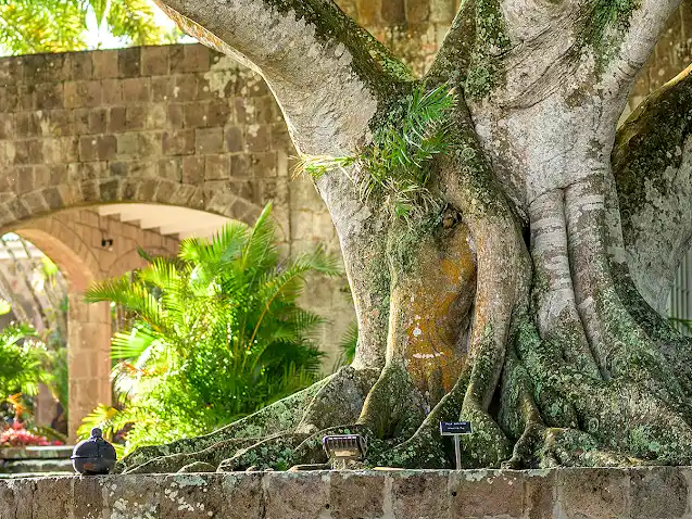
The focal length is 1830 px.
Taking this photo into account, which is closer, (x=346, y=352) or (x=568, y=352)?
(x=568, y=352)

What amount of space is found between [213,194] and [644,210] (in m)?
6.73

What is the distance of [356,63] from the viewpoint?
28.1 feet

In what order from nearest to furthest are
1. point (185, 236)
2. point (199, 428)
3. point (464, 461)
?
point (464, 461) → point (199, 428) → point (185, 236)

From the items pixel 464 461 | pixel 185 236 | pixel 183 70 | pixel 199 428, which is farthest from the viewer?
pixel 185 236

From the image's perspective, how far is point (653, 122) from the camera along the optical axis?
9146 millimetres

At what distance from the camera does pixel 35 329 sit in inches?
1091

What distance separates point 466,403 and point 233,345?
4.97 m

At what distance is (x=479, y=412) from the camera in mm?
7788

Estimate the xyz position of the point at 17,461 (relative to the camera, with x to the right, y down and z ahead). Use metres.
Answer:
(-2.61, 1.61, 14.54)

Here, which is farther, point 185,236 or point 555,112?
point 185,236

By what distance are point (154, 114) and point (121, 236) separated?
585 cm

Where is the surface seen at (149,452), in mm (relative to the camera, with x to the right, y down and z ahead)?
(-856, 838, 7977)

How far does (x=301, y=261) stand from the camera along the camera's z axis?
14.5 m

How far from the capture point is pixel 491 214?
27.2 ft

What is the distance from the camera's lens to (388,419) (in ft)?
26.4

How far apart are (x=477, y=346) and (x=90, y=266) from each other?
42.8 feet

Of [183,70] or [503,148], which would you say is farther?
[183,70]

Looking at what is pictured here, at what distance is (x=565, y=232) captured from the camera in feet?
27.9

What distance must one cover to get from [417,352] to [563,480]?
1.56 metres

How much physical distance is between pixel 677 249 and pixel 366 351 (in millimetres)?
1669

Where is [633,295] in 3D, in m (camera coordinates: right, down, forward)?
(1.32, 0.17, 8.49)

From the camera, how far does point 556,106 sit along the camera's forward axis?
861 centimetres
